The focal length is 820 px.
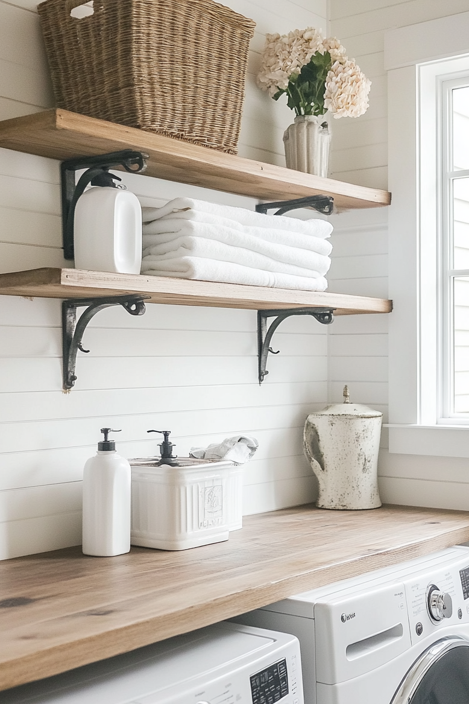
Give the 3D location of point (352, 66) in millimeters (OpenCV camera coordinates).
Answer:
(321, -775, 2213)

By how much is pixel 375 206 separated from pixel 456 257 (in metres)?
0.30

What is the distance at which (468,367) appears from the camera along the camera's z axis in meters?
2.46

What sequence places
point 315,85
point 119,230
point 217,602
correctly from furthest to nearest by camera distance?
point 315,85 → point 119,230 → point 217,602

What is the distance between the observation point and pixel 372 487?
237cm

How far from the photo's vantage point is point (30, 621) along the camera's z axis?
123cm

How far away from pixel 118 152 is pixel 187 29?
0.99 ft

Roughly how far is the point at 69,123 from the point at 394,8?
140 cm

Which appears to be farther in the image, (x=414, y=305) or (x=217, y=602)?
(x=414, y=305)

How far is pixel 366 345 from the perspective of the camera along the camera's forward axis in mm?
2533

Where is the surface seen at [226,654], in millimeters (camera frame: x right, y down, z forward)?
(-12, 502, 1353)

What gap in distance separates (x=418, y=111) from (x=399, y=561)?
1353 millimetres

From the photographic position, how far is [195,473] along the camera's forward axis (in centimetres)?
177

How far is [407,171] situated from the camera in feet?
8.02

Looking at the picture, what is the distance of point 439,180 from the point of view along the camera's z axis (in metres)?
2.48

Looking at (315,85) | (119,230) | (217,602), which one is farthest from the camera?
(315,85)

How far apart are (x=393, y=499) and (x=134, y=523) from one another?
973 millimetres

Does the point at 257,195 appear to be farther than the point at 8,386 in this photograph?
Yes

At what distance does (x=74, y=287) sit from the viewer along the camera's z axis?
4.89ft

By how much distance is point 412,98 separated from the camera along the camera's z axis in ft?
7.98

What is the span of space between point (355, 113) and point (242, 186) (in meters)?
0.41

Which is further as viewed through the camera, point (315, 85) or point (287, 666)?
point (315, 85)

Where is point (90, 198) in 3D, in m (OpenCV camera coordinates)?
(-0.29, -0.31, 1.65)
